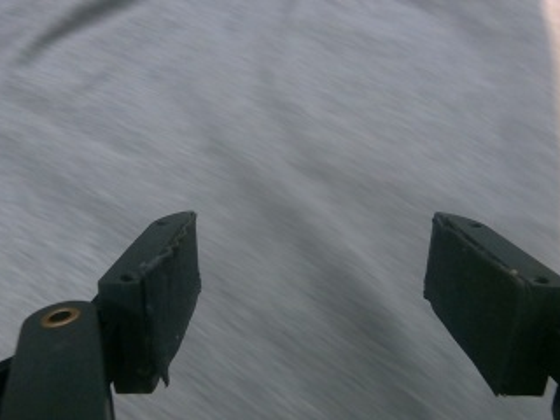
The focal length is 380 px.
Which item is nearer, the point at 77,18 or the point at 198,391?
the point at 198,391

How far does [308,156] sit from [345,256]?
49 mm

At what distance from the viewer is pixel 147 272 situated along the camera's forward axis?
0.222 feet

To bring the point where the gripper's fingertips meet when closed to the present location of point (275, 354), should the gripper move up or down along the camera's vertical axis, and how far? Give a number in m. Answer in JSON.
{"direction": "down", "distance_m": 0.041}

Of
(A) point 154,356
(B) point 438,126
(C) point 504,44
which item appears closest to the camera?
(A) point 154,356

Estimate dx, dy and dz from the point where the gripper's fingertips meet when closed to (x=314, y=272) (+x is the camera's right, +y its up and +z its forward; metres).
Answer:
(0.004, -0.016, 0.027)

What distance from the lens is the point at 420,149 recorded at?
169mm

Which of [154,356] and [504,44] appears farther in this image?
[504,44]

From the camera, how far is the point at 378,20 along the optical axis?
0.230 meters

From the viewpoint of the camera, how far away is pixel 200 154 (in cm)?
16.9

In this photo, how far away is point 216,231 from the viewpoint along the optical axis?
149mm

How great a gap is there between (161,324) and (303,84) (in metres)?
0.151

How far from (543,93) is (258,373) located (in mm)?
191

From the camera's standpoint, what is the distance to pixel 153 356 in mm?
68

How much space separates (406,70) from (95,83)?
6.43 inches

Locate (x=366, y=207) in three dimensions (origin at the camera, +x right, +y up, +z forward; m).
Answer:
(0.035, 0.001, 0.154)

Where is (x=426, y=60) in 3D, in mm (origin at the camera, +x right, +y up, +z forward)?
(80, 82, 207)

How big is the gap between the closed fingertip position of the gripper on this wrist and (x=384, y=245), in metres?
0.045

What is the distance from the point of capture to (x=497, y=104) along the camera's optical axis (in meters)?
0.186

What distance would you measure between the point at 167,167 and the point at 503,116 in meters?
0.158

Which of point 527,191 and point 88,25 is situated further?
point 88,25

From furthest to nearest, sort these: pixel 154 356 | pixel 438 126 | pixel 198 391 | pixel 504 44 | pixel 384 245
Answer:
pixel 504 44, pixel 438 126, pixel 384 245, pixel 198 391, pixel 154 356

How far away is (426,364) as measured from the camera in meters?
0.122

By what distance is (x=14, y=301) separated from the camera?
135 millimetres

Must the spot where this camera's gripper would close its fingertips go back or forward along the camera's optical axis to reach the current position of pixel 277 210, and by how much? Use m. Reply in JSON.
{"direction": "forward", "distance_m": 0.041}

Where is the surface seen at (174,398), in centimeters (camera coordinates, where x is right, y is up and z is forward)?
(-3.3, -5.9, 11.8)

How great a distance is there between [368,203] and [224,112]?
0.081m
